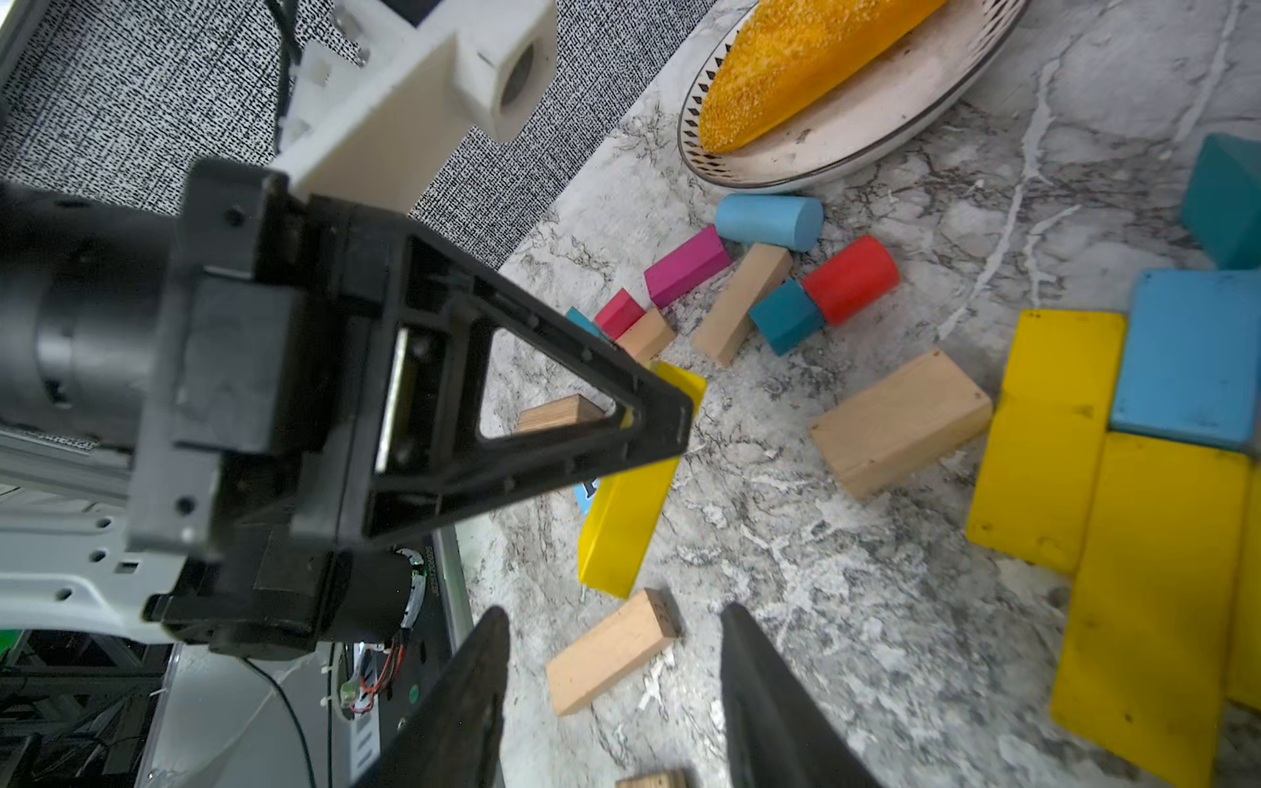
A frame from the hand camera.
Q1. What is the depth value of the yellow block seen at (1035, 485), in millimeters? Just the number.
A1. 157

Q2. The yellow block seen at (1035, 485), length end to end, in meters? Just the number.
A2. 0.092

